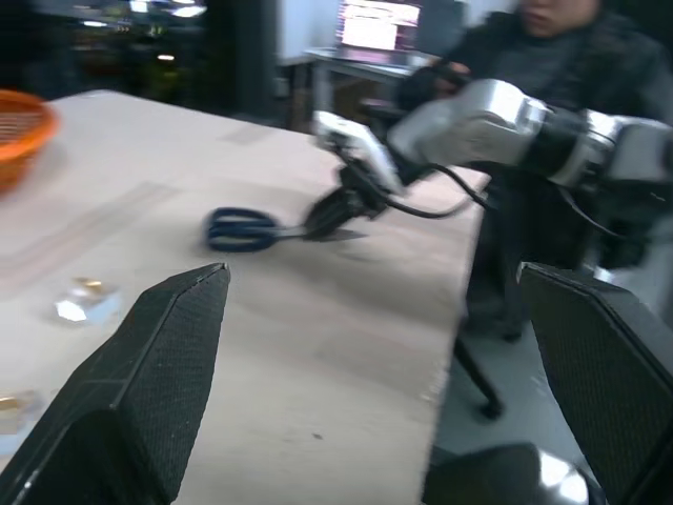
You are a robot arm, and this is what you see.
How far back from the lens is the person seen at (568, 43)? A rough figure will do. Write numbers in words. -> nine hundred twenty-one millimetres
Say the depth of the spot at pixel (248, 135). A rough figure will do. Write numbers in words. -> six hundred eighty-nine millimetres
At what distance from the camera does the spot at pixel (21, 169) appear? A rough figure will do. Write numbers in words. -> four hundred seventy-two millimetres
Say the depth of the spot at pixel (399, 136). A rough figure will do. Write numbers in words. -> three hundred seventy-eight millimetres
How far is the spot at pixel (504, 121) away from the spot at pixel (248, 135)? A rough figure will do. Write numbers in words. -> four hundred seventy-one millimetres
